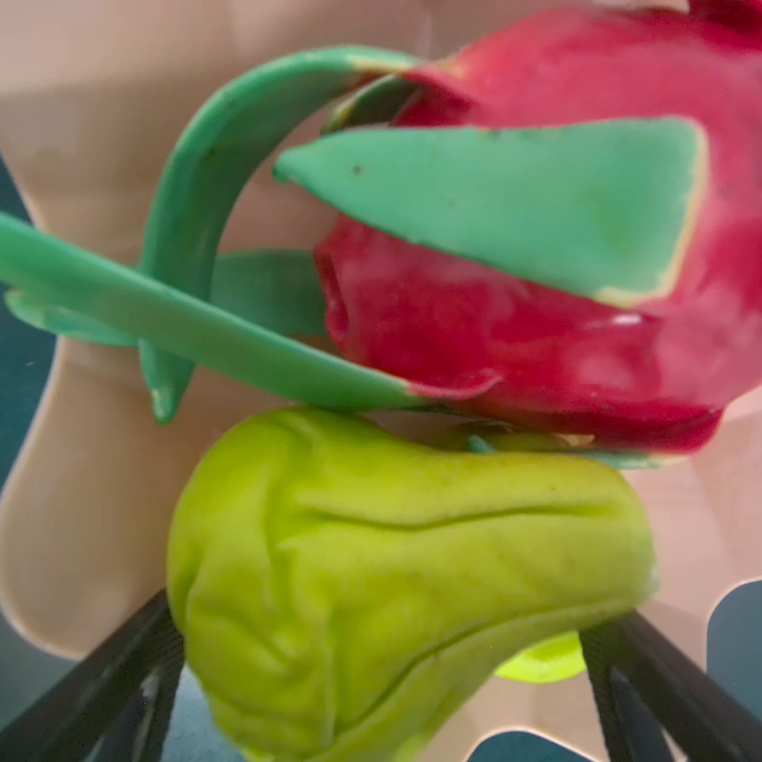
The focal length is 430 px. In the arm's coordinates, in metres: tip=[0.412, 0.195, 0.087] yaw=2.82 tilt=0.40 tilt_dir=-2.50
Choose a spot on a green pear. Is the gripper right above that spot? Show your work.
Green pear: at (402, 567)
Going straight down, the gripper lands at: (390, 624)
Error right in the image: about -0.006 m (measured in the arm's xy plane; from this camera angle, the point appears right of the landing spot)
Error up in the image: about 0.027 m
Image right, in the arm's axes = (cos(yaw), sin(yaw)) = (cos(2.82), sin(2.82)) = (-0.949, 0.316)
Image up, in the arm's axes = (-sin(yaw), cos(yaw)) = (-0.316, -0.949)
Move = error right * image right + error up * image up = -0.006 * (-0.949, 0.316) + 0.027 * (-0.316, -0.949) = (-0.003, -0.028) m
Target = tip + move = (0.412, 0.195) + (-0.003, -0.028) = (0.409, 0.167) m
Distance to move = sqrt((-0.003)^2 + (-0.028)^2) = 0.028 m
Lined up (within 0.02 m)? 0.028 >= 0.02, so no
